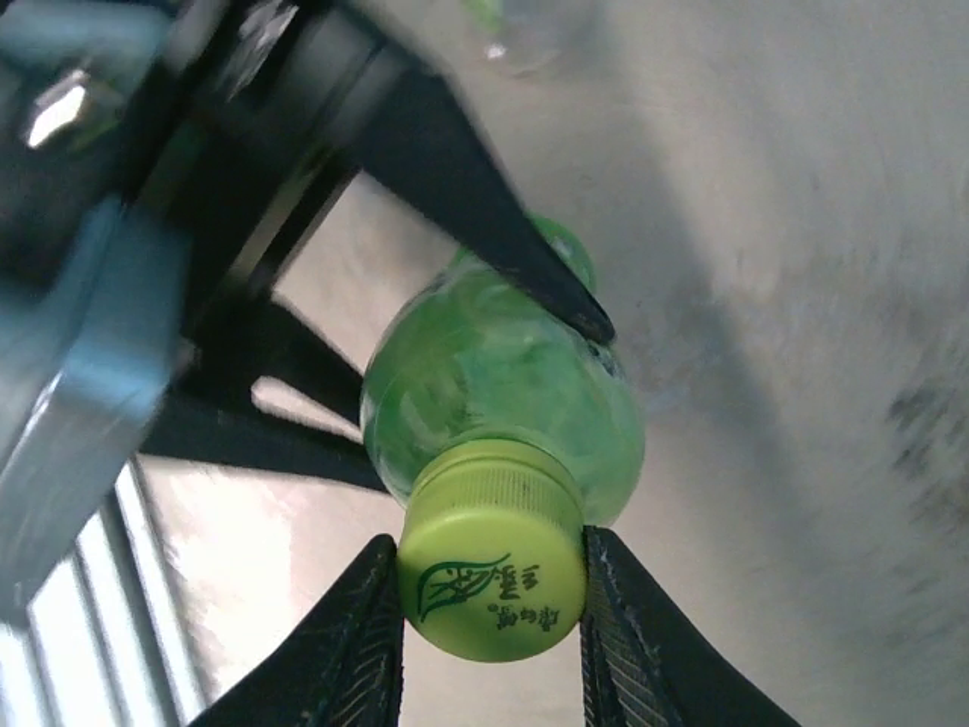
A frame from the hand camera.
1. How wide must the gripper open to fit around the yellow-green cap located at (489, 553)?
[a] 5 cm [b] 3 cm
[b] 3 cm
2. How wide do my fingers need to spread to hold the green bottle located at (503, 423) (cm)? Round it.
6 cm
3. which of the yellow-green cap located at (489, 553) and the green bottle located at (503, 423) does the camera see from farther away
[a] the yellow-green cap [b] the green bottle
[b] the green bottle
